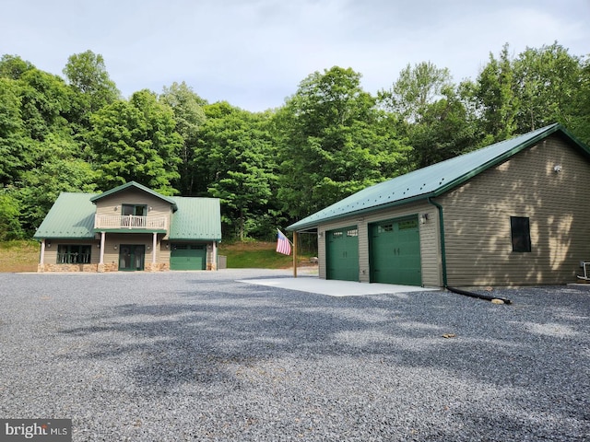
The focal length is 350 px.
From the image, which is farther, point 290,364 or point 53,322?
point 53,322

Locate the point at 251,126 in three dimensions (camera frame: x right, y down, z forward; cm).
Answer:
(-459, -991, 3659)

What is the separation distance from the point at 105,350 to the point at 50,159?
113 feet

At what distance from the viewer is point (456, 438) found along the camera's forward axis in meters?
2.02

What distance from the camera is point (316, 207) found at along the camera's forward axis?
94.5 feet

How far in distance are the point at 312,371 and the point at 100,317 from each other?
4.34 metres

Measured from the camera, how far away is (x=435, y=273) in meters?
9.47

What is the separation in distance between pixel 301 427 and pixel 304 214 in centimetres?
3008

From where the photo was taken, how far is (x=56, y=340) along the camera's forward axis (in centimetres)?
433

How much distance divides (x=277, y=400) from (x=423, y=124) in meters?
31.8

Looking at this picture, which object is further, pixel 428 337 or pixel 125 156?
pixel 125 156

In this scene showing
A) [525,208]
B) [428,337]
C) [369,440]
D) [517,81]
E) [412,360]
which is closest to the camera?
[369,440]

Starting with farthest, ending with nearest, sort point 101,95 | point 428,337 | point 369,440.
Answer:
1. point 101,95
2. point 428,337
3. point 369,440

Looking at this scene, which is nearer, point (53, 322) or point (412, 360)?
point (412, 360)

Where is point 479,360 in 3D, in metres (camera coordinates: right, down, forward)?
(1.88, 1.42, 3.54)

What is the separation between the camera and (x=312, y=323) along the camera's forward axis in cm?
532

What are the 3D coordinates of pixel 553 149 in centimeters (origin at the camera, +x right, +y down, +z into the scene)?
(835, -231, 1127)

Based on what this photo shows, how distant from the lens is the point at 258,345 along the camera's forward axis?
411 centimetres

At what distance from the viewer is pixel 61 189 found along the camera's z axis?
93.7 feet

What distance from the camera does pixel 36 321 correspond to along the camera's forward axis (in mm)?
5441

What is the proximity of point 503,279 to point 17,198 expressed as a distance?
114 ft

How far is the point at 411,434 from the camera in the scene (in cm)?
208

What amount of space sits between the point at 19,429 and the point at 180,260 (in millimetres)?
23199
